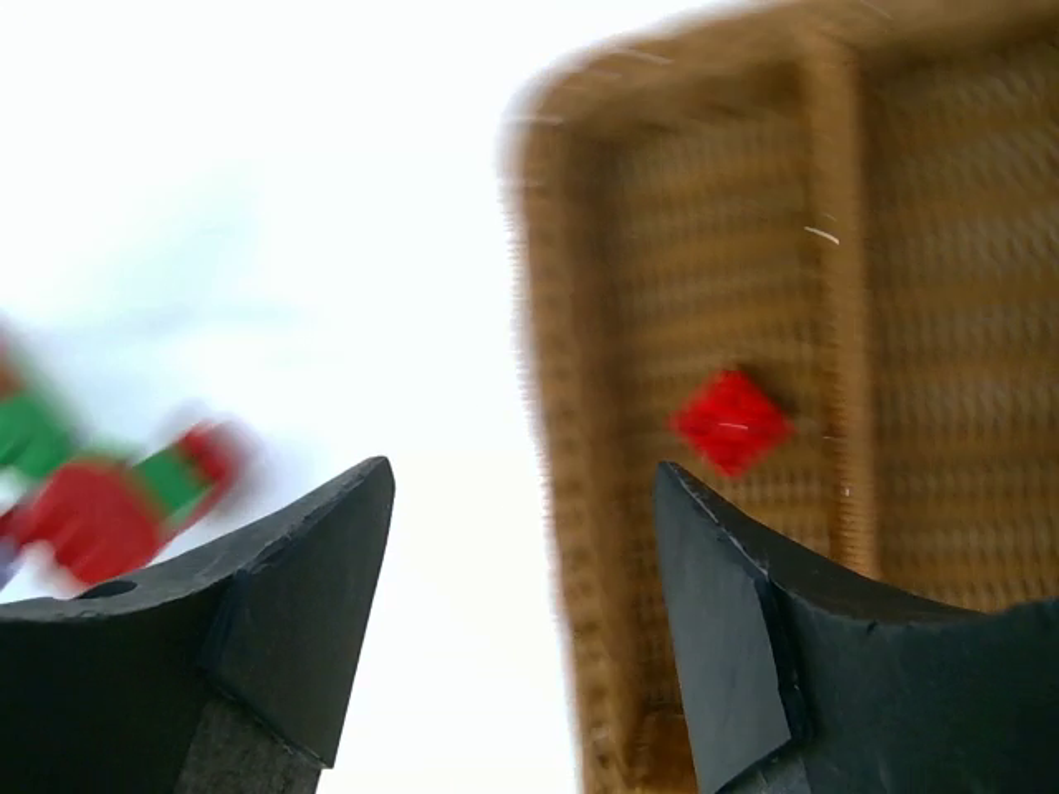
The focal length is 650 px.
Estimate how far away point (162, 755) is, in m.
0.066
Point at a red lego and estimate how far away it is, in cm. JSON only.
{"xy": [730, 422], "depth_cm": 24.4}
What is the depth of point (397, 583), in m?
0.335
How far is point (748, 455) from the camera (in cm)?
24.3
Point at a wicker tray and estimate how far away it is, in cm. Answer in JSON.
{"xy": [803, 194], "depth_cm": 24.3}
